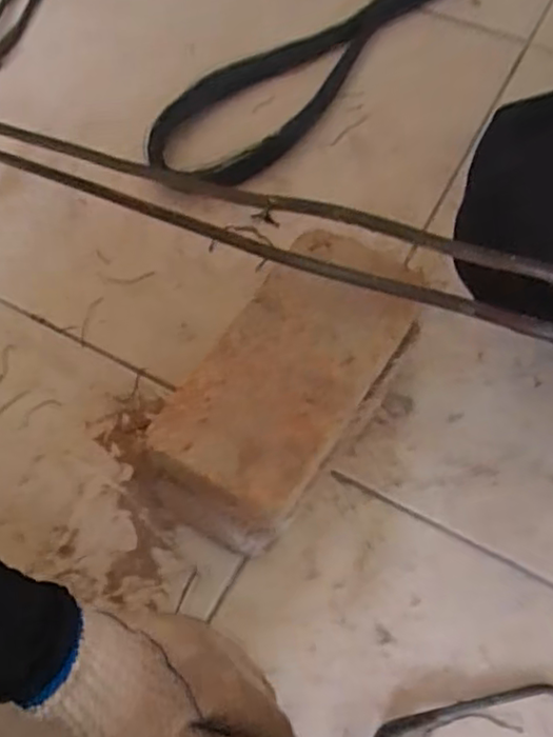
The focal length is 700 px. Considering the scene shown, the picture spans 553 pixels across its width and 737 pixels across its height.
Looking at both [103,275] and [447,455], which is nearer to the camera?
[447,455]

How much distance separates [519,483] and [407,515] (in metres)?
0.090

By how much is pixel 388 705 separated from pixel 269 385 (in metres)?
0.228

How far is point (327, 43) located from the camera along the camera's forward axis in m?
0.738

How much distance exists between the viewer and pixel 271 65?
2.390 ft

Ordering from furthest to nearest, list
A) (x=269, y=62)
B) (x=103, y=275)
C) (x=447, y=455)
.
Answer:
(x=269, y=62) → (x=103, y=275) → (x=447, y=455)

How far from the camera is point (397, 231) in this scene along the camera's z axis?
0.383m

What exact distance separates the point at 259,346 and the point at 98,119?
1.413 ft

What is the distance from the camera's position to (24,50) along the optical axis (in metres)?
0.731

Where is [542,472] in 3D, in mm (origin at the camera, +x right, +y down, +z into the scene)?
(200, 79, 550)

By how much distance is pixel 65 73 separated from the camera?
0.765 meters

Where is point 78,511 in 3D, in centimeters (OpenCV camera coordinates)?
(-15.1, 10.9, 52.1)

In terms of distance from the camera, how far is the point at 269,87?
0.721m

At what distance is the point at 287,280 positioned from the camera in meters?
0.499

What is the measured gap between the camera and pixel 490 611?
500 millimetres

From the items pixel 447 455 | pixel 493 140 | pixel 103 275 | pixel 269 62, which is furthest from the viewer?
pixel 269 62

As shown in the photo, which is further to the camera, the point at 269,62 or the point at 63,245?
the point at 269,62

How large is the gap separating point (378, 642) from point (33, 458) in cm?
29.3

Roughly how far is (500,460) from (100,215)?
0.409 m

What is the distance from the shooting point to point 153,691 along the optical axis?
35.7cm

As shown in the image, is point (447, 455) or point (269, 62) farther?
point (269, 62)

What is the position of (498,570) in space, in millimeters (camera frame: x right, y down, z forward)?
(157, 145, 516)

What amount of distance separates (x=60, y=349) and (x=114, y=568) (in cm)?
19.4
